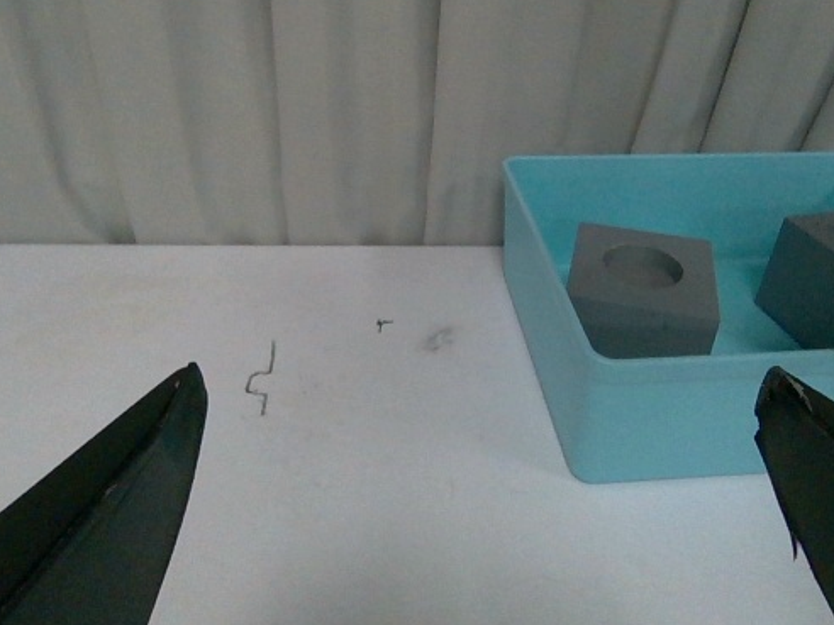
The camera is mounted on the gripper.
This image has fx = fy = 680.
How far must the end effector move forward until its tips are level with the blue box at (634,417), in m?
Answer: 0.183 meters forward.
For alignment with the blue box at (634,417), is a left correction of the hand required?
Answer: Nope
